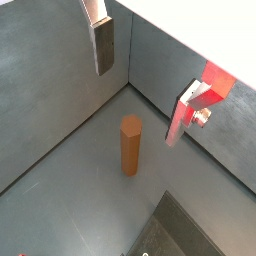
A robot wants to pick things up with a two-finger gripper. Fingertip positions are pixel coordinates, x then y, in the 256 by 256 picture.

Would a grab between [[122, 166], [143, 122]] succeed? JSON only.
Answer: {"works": true}

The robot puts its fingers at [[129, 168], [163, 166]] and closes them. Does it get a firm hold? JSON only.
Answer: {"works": false, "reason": "misses"}

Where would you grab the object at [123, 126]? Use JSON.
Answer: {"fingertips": [[113, 140], [146, 142]]}

